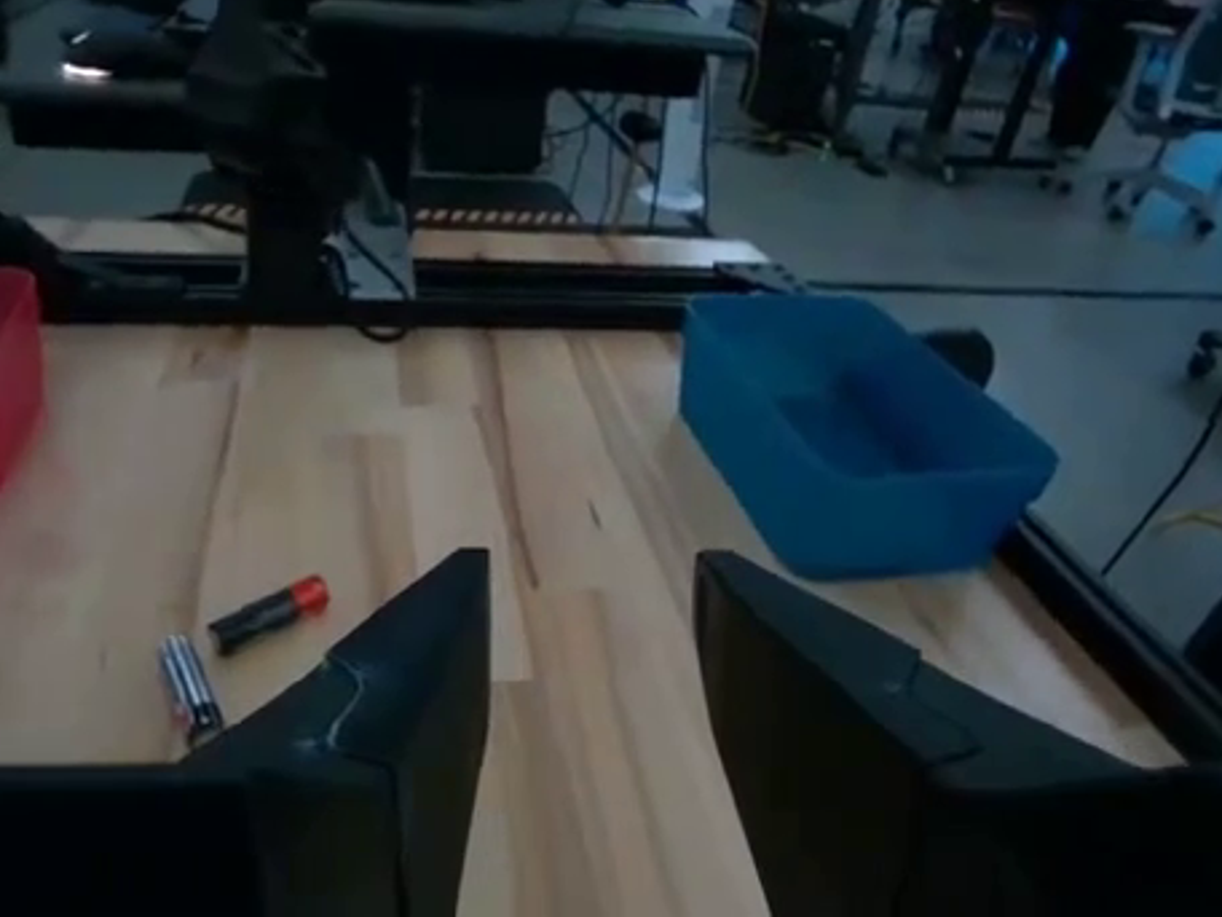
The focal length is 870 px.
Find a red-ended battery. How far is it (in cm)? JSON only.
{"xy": [269, 612], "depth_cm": 34.4}
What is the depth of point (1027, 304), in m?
2.942
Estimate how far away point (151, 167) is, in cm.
83.9
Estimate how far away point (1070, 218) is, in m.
3.781
